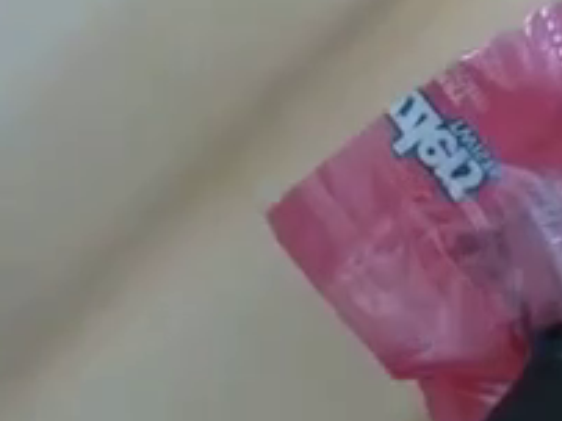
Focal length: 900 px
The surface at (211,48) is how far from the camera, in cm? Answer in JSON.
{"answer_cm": 15.6}
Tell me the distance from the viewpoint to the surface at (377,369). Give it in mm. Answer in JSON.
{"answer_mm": 149}
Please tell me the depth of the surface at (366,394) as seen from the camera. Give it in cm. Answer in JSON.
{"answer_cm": 15.0}
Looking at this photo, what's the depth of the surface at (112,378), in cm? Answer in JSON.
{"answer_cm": 16.1}
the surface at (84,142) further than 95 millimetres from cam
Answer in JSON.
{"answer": true}
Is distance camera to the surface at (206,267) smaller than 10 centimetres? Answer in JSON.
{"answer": false}
